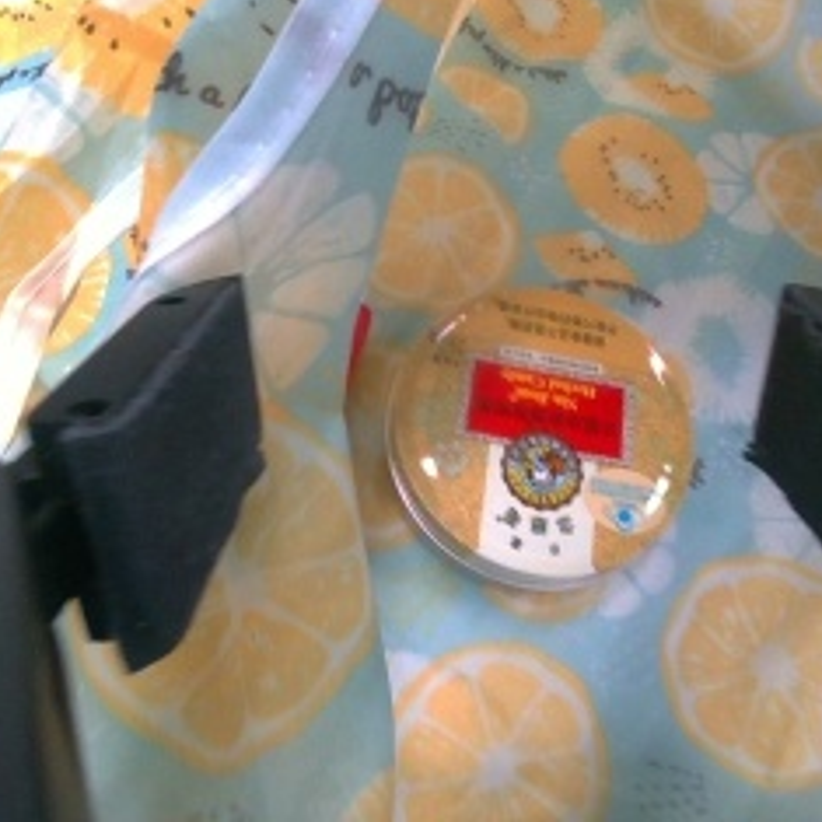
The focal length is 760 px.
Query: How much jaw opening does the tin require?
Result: Around 2.7 inches.
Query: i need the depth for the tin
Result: Around 6.7 inches.
